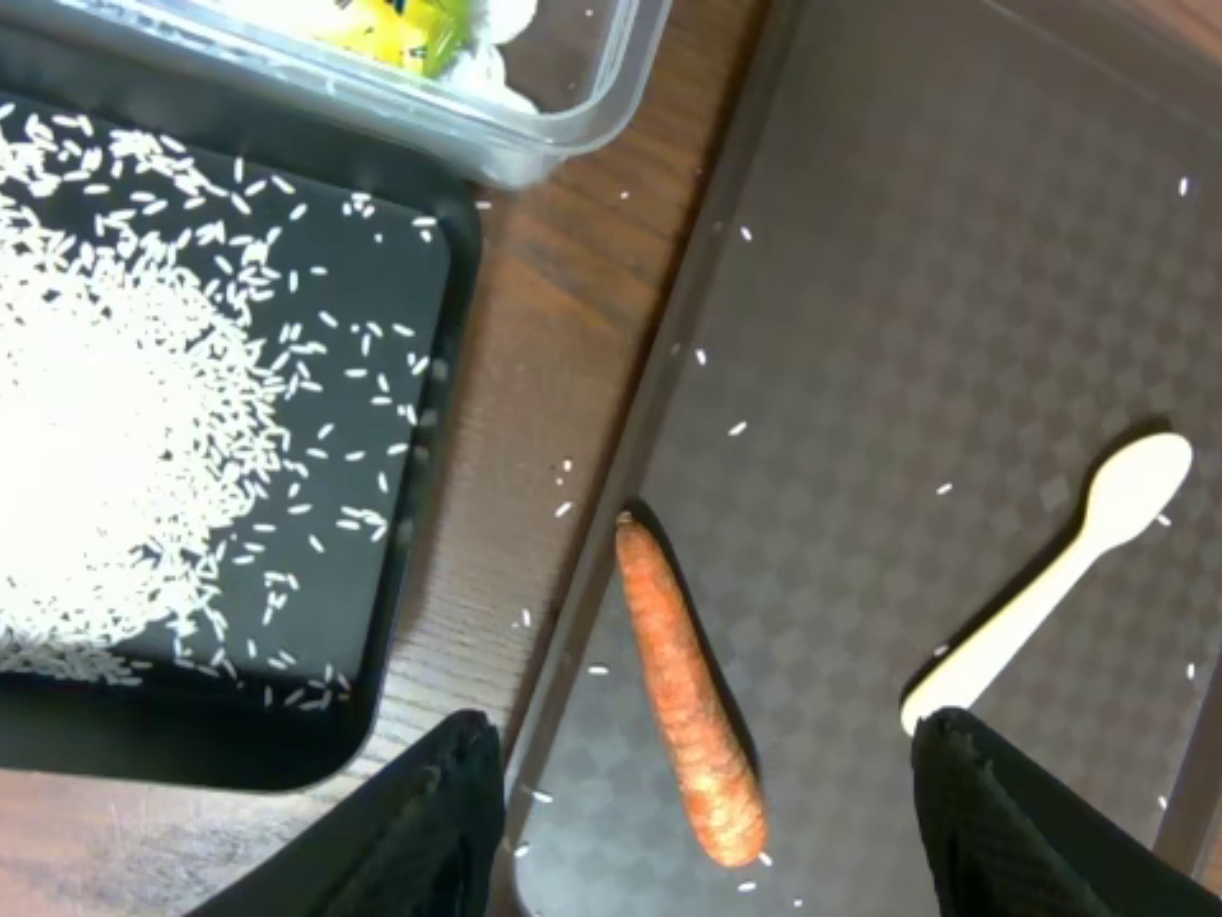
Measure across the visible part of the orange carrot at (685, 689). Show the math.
True size ≈ 12.9 cm
Endpoints: (627, 512), (744, 865)
Apparent size = √((744 - 627)² + (865 - 512)²) = 372 px
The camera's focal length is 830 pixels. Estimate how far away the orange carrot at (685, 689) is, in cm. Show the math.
Distance = focal length × true size / apparent size = 830 × 12.9 / 372 = 28.8 cm
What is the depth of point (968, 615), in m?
0.33
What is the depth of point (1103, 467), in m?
0.34
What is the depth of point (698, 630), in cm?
30.1
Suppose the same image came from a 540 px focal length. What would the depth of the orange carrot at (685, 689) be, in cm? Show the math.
Distance = focal length × true size / apparent size = 540 × 12.9 / 372 = 18.7 cm
